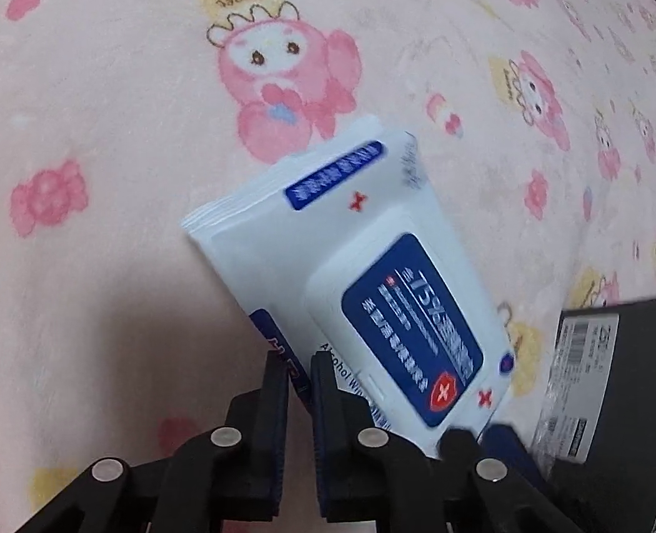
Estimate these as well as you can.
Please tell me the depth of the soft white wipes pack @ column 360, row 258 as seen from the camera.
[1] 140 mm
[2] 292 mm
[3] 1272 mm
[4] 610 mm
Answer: 1
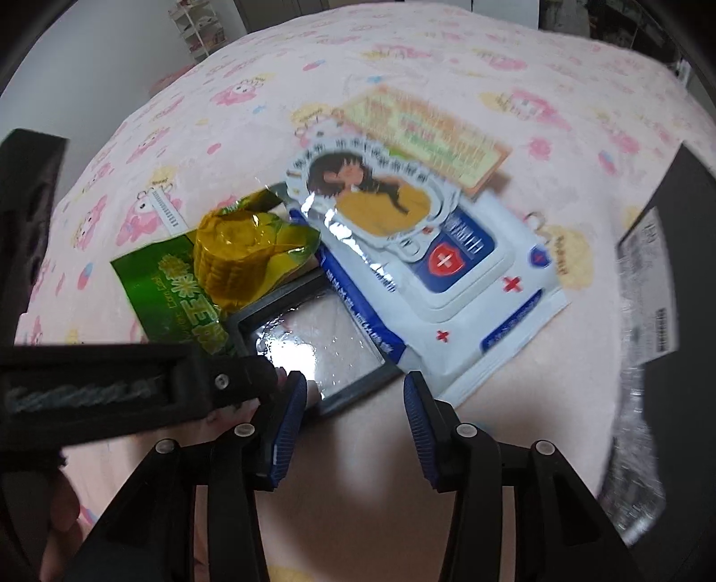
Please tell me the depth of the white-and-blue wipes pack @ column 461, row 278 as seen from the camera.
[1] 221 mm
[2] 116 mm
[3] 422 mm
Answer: 2
